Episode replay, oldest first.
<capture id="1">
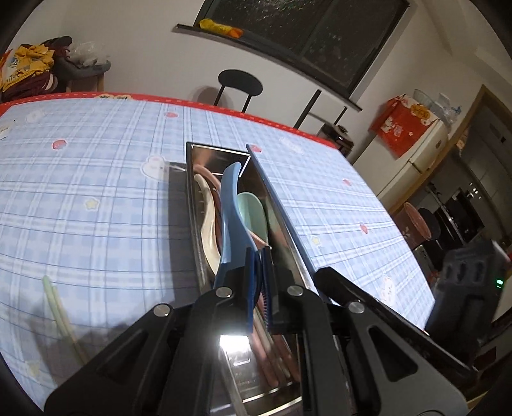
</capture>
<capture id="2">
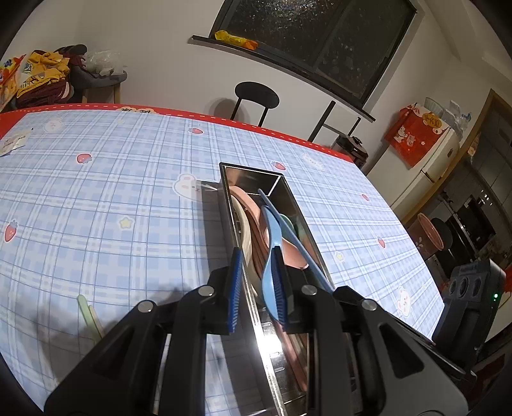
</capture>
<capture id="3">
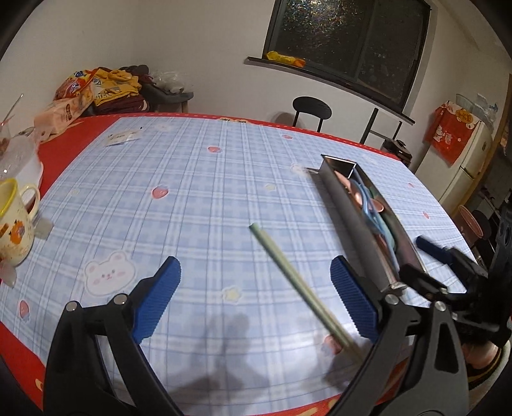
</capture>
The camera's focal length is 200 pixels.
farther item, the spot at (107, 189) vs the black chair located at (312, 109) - the black chair located at (312, 109)
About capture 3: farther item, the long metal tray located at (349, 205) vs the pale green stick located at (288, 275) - the long metal tray
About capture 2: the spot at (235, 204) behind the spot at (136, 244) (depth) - 66 mm
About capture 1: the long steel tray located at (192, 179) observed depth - 187 mm
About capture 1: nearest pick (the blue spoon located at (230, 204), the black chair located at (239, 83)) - the blue spoon
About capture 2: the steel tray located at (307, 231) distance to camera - 221 mm
